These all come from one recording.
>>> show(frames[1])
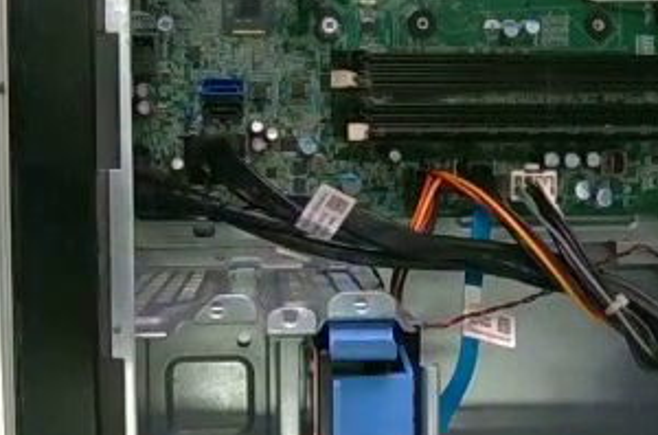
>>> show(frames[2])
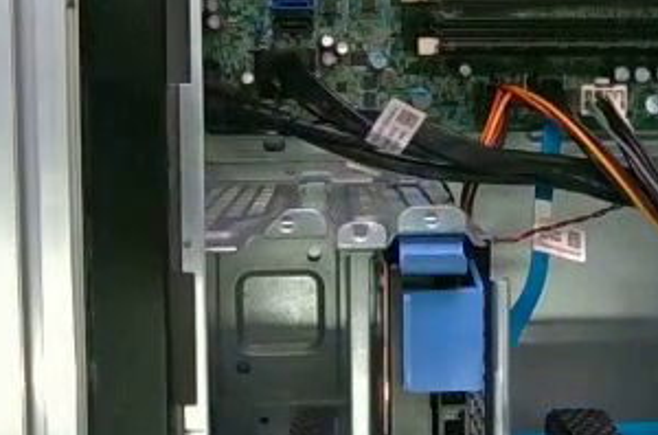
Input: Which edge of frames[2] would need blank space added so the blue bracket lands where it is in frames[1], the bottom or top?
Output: top
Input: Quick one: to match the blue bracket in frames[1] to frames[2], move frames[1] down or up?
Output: up
